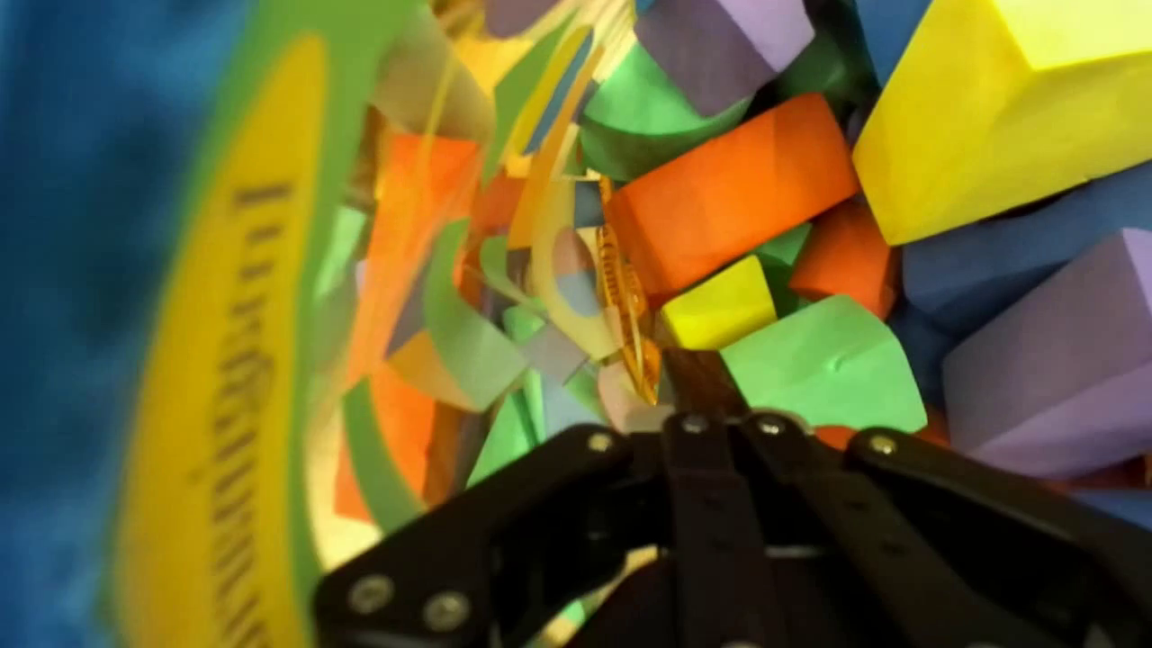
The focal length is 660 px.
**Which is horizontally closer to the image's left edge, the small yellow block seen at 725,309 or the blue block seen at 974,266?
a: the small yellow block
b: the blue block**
a: the small yellow block

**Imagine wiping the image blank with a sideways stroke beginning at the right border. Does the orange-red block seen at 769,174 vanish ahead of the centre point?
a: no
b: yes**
b: yes

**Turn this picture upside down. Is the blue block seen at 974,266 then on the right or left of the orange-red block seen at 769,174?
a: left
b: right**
a: left

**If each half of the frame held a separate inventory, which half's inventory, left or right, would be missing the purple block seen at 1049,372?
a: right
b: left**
b: left

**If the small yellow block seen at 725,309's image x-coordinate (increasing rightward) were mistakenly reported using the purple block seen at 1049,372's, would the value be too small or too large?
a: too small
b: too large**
b: too large

